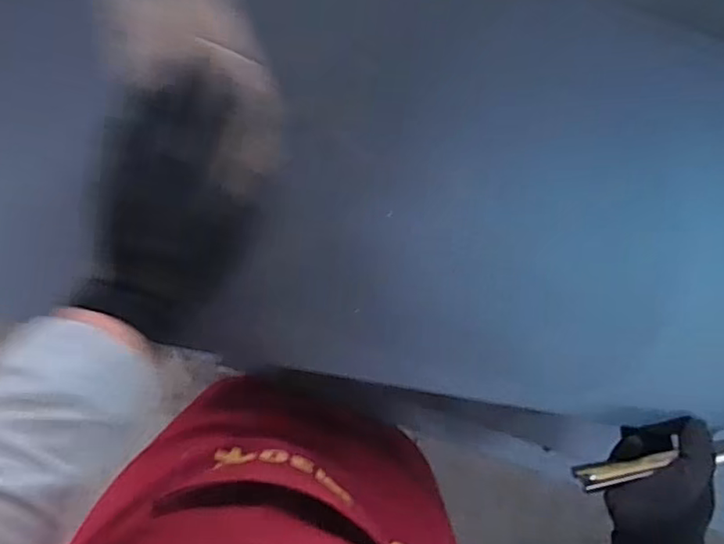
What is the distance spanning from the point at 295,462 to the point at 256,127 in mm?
309

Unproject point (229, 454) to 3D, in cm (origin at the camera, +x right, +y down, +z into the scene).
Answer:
(-12.5, 16.9, 53.9)

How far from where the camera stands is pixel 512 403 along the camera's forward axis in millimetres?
580

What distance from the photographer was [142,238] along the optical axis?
371mm

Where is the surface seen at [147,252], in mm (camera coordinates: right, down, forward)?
(-142, -14, 372)

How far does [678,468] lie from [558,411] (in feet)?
0.341

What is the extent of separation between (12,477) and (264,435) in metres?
0.312

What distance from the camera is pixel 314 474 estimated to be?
54.0 centimetres

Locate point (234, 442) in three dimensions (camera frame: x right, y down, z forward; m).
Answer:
(-0.125, 0.164, 0.557)

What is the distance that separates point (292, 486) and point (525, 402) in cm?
23.7

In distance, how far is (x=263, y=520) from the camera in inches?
17.22

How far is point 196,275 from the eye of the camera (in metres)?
0.385

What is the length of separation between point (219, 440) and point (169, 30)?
1.240 feet

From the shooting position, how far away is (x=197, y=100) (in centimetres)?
36.8

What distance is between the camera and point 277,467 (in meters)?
0.518

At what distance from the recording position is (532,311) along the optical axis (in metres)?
0.601

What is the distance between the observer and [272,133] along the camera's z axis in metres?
0.399

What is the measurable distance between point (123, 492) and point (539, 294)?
1.427 feet
